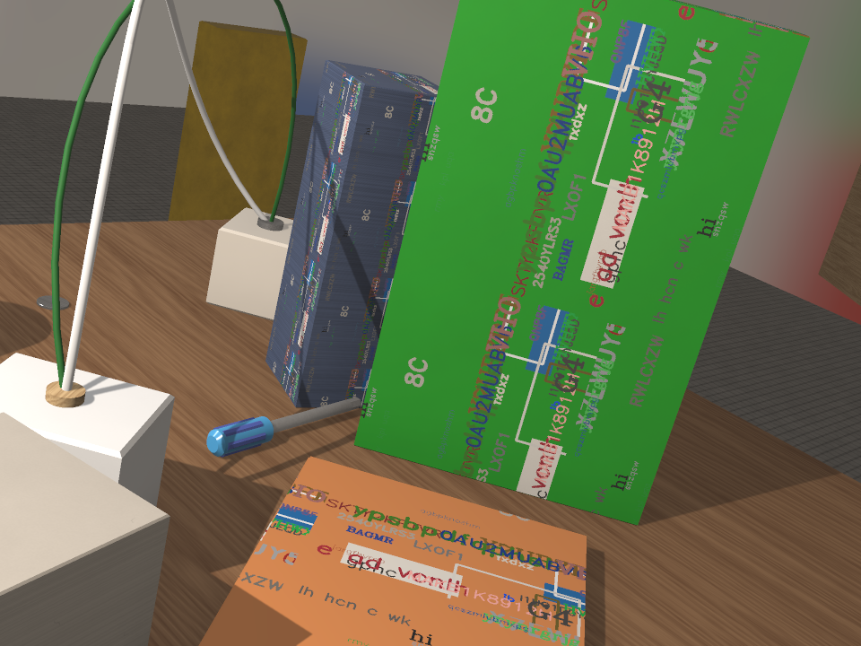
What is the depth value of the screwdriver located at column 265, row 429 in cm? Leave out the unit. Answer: 64.8
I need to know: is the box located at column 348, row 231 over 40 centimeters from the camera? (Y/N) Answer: Y
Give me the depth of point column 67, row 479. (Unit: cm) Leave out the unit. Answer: 40.9
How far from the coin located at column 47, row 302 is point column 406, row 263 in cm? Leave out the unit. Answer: 29.4
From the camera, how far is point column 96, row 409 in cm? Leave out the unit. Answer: 49.1
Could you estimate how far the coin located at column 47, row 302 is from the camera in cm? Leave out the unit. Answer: 77.1
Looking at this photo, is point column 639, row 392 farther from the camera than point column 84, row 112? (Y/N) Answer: N
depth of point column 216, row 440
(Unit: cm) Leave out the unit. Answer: 62.3
